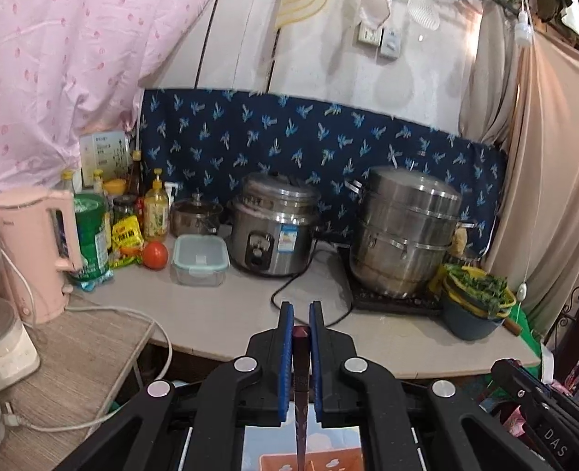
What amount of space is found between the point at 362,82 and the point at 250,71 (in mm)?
428

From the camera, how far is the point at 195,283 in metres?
0.685

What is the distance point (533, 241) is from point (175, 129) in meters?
1.493

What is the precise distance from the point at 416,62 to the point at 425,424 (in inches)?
48.08

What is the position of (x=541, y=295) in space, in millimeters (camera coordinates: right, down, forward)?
(1181, 286, 916)

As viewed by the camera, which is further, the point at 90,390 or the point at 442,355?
the point at 442,355

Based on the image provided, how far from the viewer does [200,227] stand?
0.892 m

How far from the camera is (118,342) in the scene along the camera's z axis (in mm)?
421

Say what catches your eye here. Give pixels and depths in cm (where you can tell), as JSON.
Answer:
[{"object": "rice cooker", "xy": [274, 231], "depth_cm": 73.0}, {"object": "steel steamer pot", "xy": [406, 231], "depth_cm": 64.4}, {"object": "pink kettle", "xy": [39, 250]}, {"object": "counter", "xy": [254, 310], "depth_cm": 65.2}, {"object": "dark red chopstick", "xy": [300, 415]}]

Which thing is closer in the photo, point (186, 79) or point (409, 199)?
point (409, 199)

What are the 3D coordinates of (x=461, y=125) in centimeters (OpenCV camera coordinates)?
(72.4, -47.0, 97.7)

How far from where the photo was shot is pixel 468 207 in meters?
0.917

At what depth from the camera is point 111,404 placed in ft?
0.997

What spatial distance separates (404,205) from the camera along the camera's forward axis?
63.0 centimetres

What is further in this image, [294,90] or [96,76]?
[294,90]

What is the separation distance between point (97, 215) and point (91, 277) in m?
0.152

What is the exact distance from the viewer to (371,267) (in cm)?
71.7

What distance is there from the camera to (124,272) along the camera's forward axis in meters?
0.666
